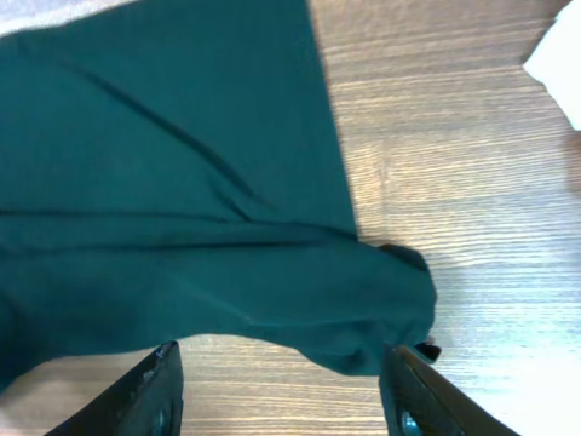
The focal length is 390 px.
How far is it from point (442, 177) over to point (23, 128)?
A. 72.2 cm B. 50.2 cm C. 34.9 cm D. 24.3 cm
C
Depth estimate for point (177, 327), please.
A. 21.9 cm B. 33.3 cm C. 14.4 cm D. 50.7 cm
B
Point (23, 128) or point (442, 177), farther from camera?
A. point (23, 128) B. point (442, 177)
A
closer to camera: point (416, 320) or point (136, 328)?
A. point (416, 320) B. point (136, 328)
A
